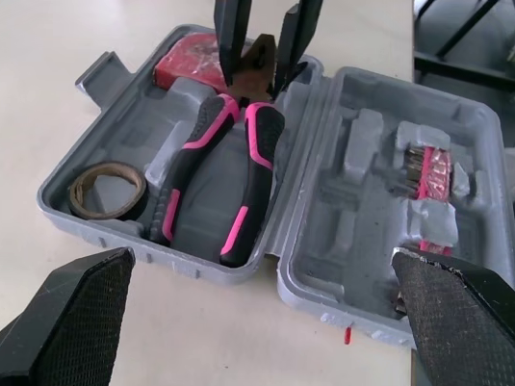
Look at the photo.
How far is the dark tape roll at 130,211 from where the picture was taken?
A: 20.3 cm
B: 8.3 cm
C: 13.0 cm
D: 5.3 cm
A
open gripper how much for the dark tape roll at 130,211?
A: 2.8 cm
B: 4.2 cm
B
